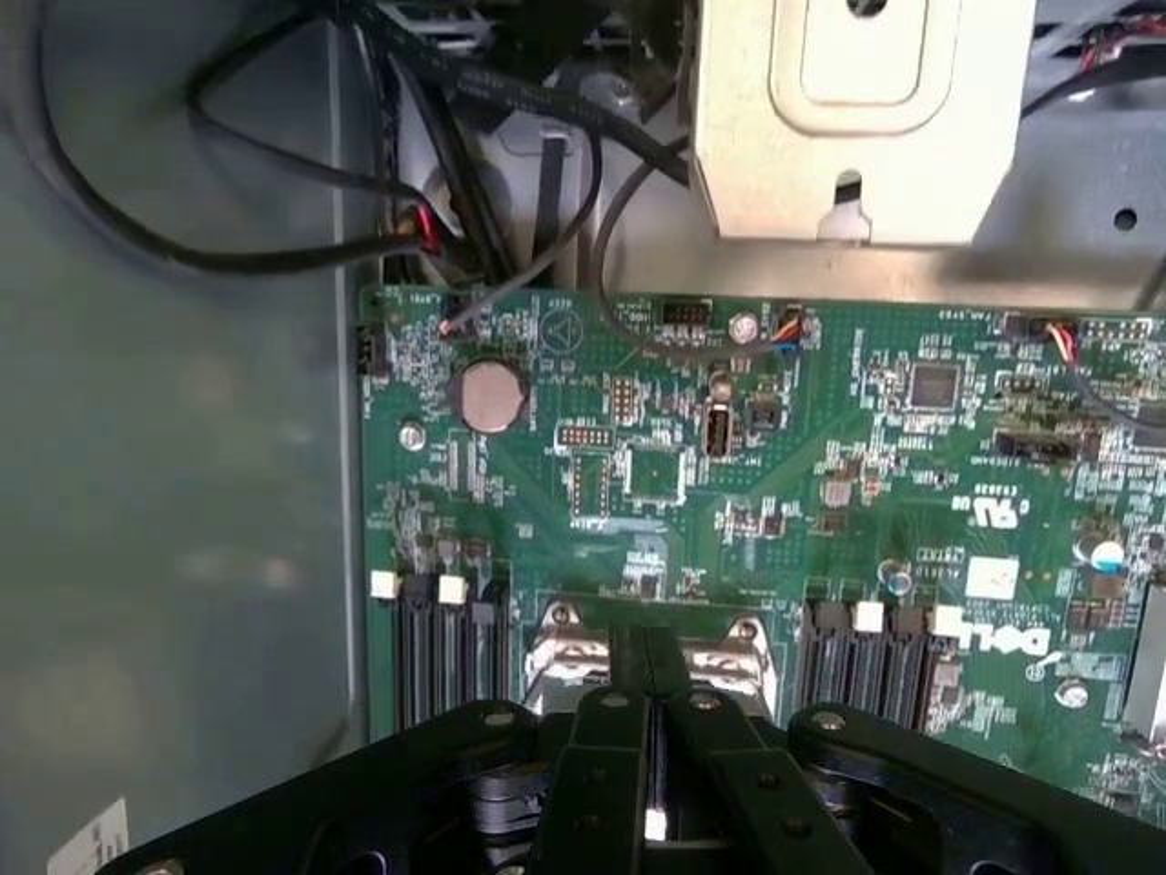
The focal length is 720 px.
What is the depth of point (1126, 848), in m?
0.07
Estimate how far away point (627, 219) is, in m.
0.21
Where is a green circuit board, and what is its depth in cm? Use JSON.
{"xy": [904, 469], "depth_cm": 19.7}
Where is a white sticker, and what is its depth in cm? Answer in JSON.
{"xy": [993, 575], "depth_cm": 19.9}
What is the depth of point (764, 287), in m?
0.20
